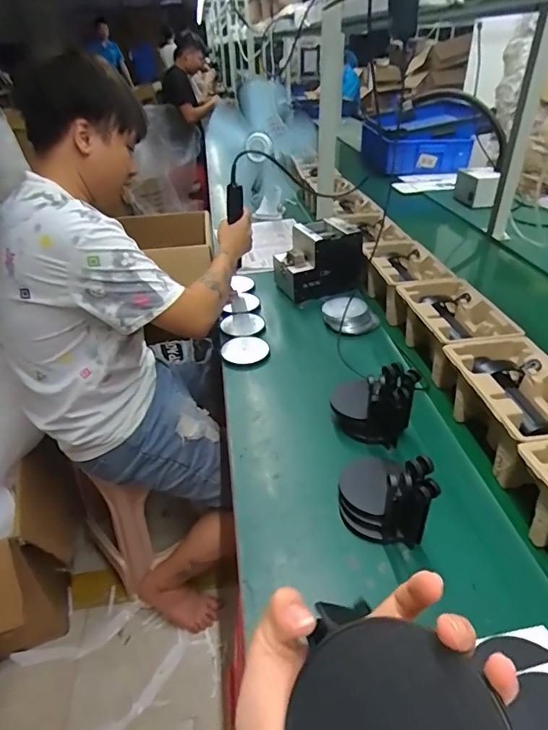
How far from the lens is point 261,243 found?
4.802ft

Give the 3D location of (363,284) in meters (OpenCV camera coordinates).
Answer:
(0.217, -0.196, 1.109)

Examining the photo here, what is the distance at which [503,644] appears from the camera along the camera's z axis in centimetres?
39.3

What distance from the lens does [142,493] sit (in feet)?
3.691

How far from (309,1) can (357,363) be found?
3.400 feet

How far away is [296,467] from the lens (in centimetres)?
66.7

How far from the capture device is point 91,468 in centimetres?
99.6

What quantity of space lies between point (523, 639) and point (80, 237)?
0.808m

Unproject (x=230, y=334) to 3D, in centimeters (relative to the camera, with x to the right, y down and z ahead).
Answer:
(-9.3, -6.6, 98.5)

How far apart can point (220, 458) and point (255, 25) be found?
2.257 meters

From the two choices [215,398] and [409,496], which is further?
[215,398]

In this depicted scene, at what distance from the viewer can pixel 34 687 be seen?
3.545 feet

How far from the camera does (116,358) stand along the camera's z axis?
926 mm

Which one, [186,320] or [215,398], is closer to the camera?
[186,320]

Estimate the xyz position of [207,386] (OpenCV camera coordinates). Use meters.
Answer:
(-0.174, 0.056, 1.203)

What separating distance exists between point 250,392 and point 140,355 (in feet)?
1.132

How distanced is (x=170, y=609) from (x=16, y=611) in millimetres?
368

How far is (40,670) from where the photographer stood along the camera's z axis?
3.645 feet

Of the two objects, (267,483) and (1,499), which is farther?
(1,499)

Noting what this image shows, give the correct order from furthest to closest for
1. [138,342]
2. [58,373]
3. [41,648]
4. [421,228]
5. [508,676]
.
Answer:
[421,228] > [41,648] > [138,342] > [58,373] > [508,676]

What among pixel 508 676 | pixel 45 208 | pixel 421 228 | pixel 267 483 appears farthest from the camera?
pixel 421 228

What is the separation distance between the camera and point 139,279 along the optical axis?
832mm

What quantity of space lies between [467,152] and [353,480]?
6.031ft
